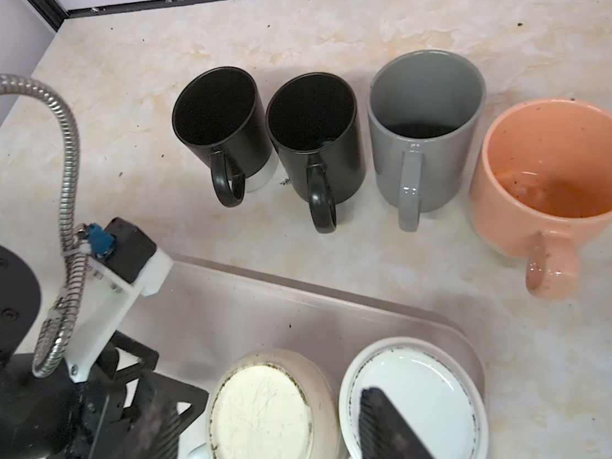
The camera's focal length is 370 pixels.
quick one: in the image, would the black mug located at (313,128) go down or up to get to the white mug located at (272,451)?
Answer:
Down
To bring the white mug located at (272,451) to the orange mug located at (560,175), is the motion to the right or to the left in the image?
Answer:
Right
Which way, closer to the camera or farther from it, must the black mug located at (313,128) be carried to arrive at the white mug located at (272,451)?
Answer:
Closer
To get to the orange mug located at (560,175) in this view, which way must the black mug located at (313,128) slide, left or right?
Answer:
Right
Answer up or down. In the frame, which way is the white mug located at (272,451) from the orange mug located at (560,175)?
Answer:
Down
